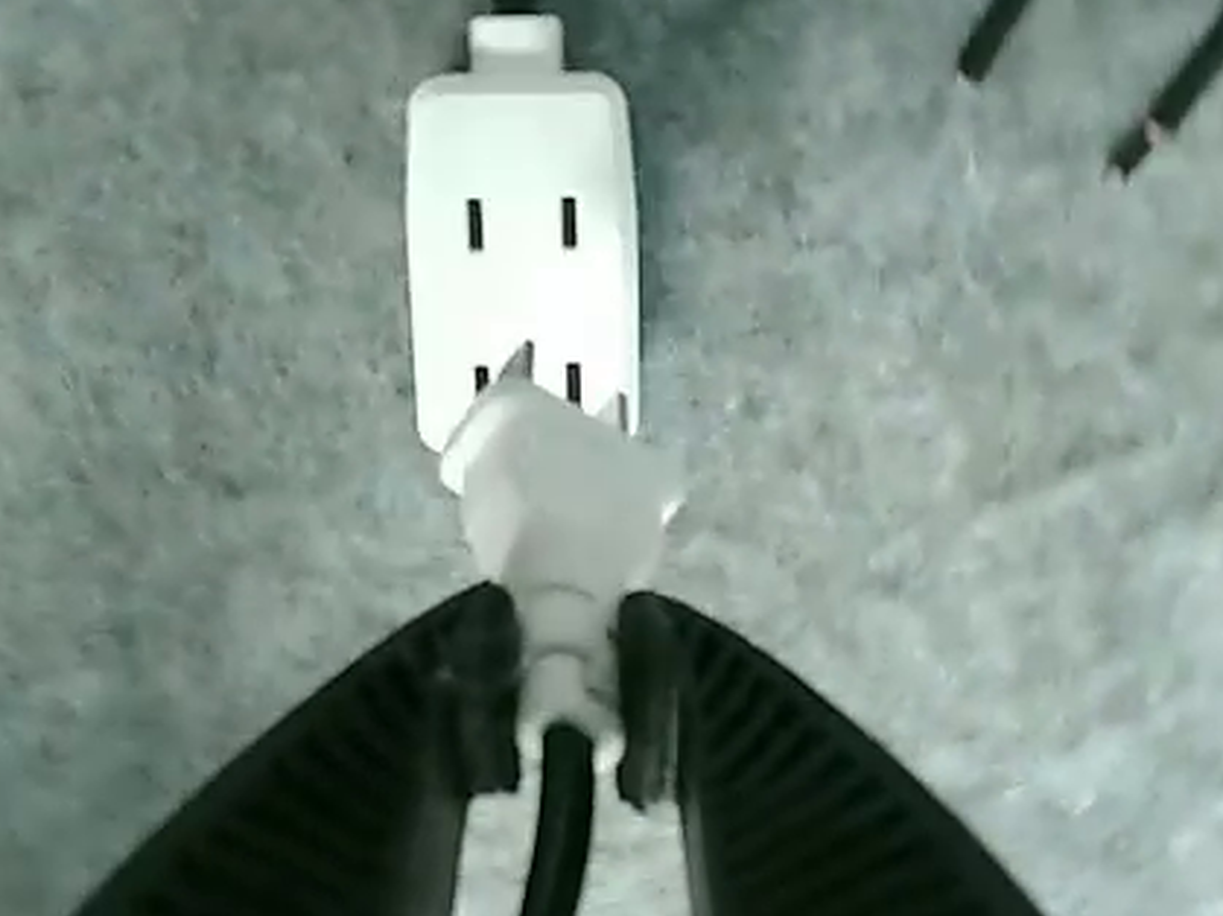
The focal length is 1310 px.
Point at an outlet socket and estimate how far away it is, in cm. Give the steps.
Pixel: (523, 217)
Edges: (406, 235), (637, 227)
Size in the image = √((637 − 406)² + (235 − 227)²) = 231 px
Physical size ≈ 2.9 cm
Distance = focal length × physical size / size in the image = 1310 × 2.9 / 231 = 16.4 cm
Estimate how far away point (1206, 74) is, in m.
0.188
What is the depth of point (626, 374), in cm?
17.2
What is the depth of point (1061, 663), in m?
0.214
